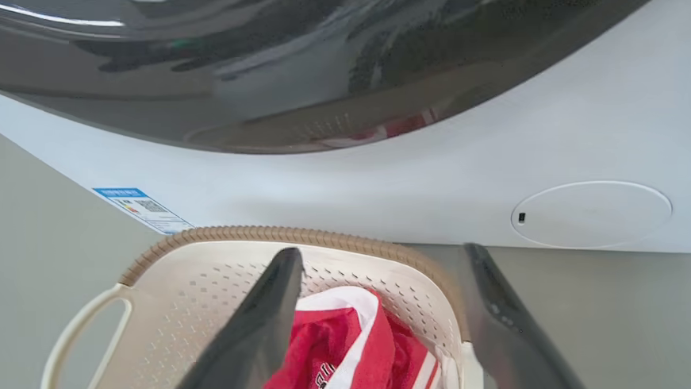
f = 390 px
<question>If I'm looking through this camera, how far away is the round cover located at (591, 215), in cm? Answer in JSON.</question>
<answer>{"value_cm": 30.2}</answer>
<question>When you look at this photo, can you tell me which of the two, the spot at pixel (350, 212) or the spot at pixel (537, 189), is positioned farther away from the camera that took it? Answer in JSON.</question>
<answer>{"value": "spot at pixel (350, 212)"}</answer>
<question>Which is further off, the spot at pixel (343, 267) or the spot at pixel (374, 220)? Answer in JSON.</question>
<answer>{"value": "spot at pixel (374, 220)"}</answer>
